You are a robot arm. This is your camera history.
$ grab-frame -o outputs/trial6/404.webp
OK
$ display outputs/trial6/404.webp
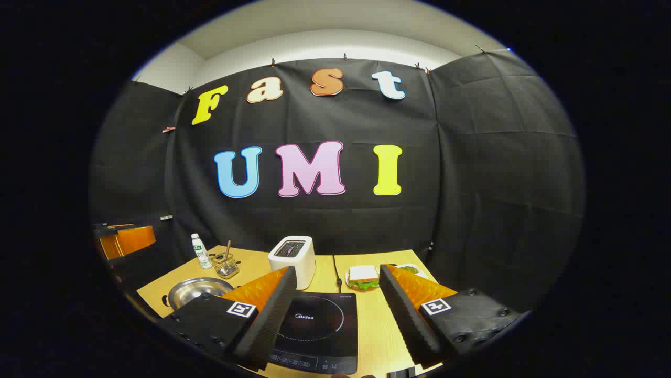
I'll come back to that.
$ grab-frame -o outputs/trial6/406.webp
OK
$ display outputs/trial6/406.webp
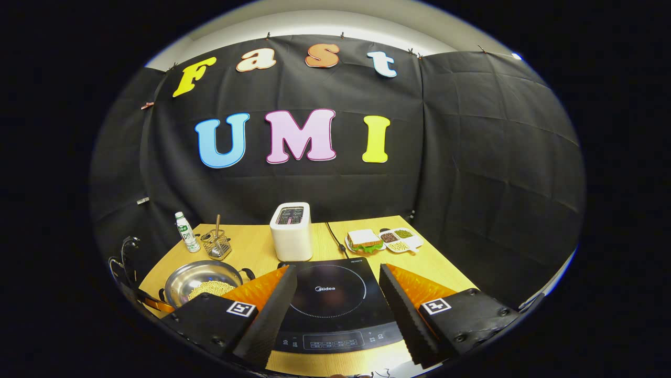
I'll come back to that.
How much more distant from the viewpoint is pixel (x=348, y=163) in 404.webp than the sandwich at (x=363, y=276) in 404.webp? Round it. Just about 0.36 meters.
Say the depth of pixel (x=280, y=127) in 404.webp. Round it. It's roughly 0.84 meters from the lens.
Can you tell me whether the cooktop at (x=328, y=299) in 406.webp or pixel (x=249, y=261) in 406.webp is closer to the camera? The nearer one is the cooktop at (x=328, y=299) in 406.webp.
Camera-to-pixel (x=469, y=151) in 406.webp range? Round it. Estimated at 0.69 meters.
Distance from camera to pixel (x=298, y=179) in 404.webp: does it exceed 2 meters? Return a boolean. False
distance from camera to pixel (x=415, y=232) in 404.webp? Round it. Somewhere near 0.95 meters.
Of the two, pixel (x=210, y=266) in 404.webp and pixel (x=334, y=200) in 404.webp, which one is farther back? It would be pixel (x=334, y=200) in 404.webp.
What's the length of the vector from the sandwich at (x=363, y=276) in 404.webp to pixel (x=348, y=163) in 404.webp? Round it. ~0.63 meters
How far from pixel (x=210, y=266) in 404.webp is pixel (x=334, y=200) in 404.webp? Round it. About 0.77 meters apart.
